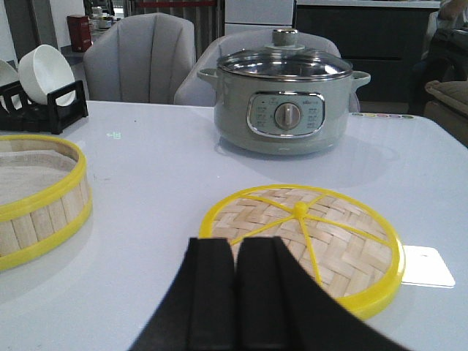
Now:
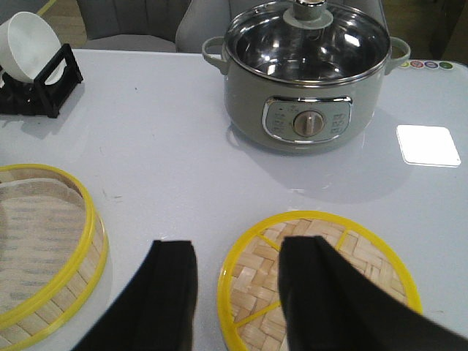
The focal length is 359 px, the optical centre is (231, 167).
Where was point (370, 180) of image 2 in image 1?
[347, 175]
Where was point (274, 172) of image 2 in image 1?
[258, 169]
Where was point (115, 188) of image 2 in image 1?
[105, 174]
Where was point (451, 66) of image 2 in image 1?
[412, 117]
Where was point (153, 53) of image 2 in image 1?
[153, 104]
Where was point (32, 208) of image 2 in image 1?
[24, 172]
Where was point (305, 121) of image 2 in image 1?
[284, 112]
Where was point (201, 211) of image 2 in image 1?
[187, 190]
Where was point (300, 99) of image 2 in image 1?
[279, 92]
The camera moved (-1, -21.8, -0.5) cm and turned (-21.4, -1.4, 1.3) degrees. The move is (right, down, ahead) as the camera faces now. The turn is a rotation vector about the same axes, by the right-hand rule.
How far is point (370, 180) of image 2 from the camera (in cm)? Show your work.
Match in image 1: (347, 175)
Lens distortion: small
With the camera's turn undone = (347, 175) rotated by (21.4, 1.4, -1.3) degrees = (364, 32)
Shift in y = 32 - 180 = -148 px
Pixels from centre = 32 - 167 = -135 px
Depth = (focal length * move down - pixels from centre * move ahead) / shift = (359 * (-21.8) - (-135) * (-0.5)) / (-148) = (-7826.2 - 67.5) / (-148) = -7893.7 / (-148) = 53.3 cm
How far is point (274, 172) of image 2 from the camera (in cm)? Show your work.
Match in image 1: (258, 169)
Lens distortion: small
With the camera's turn undone = (258, 169) rotated by (21.4, 1.4, -1.3) degrees = (268, 28)
Shift in y = 28 - 172 = -144 px
Pixels from centre = 28 - 167 = -139 px
Depth = (focal length * move down - pixels from centre * move ahead) / shift = (359 * (-21.8) - (-139) * (-0.5)) / (-144) = (-7826.2 - 69.5) / (-144) = -7895.7 / (-144) = 54.8 cm
